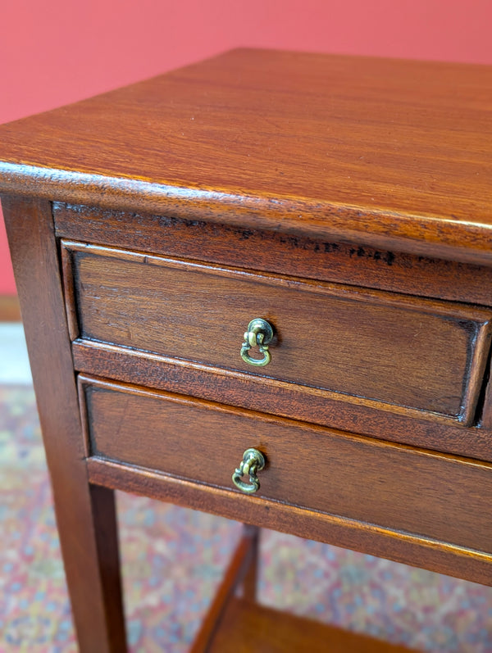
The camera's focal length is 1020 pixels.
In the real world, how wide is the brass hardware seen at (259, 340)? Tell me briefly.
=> About 0.020 m.
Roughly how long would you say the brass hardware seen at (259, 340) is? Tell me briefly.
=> About 0.036 m, I think.
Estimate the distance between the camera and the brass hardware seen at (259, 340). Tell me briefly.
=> Approximately 0.781 m.
